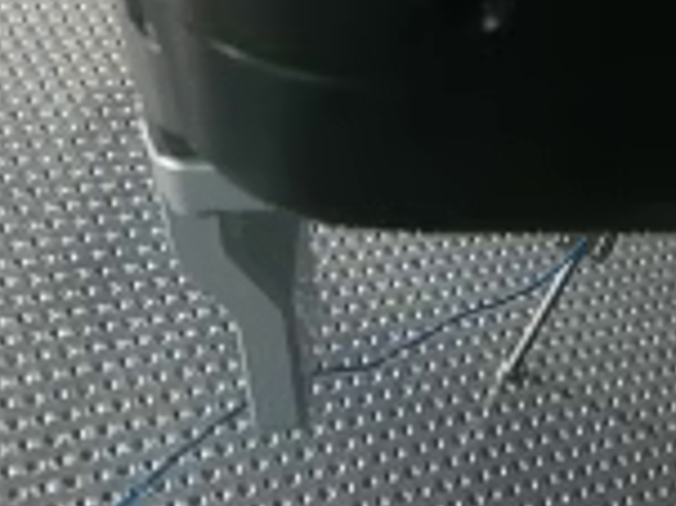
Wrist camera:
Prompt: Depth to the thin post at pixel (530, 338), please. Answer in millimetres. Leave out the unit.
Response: 853

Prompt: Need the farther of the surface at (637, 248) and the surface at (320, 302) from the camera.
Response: surface at (637, 248)

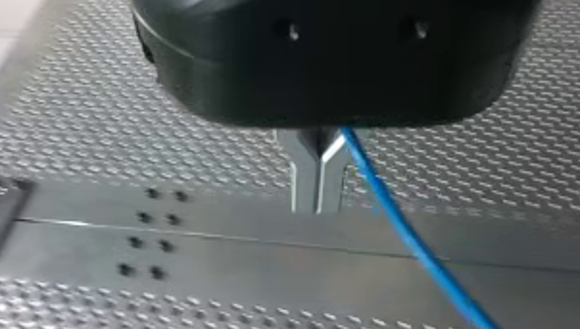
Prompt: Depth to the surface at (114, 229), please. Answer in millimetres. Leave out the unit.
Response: 558

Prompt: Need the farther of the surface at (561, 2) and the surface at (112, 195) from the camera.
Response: surface at (561, 2)

